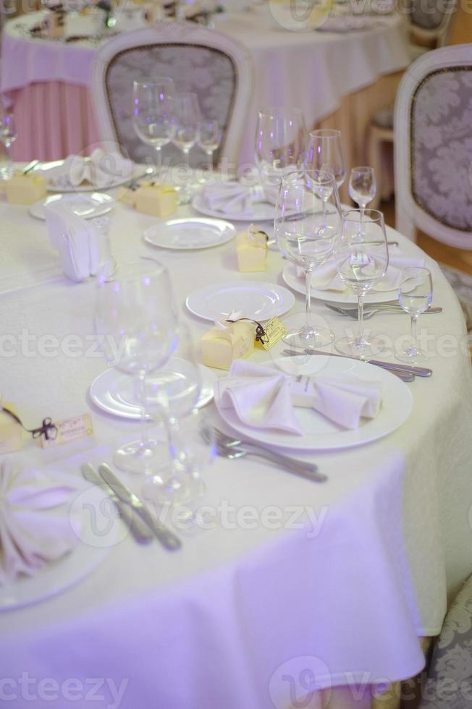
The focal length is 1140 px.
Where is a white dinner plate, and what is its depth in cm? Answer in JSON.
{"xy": [322, 425], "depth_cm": 144.7}
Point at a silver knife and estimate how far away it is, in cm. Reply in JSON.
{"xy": [387, 365], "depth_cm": 158.5}
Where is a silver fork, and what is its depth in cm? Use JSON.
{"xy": [376, 309], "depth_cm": 177.2}
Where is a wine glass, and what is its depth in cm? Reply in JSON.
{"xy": [137, 339], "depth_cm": 134.9}
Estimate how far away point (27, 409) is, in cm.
153.4
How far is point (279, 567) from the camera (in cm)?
131.4
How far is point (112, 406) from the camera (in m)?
1.51
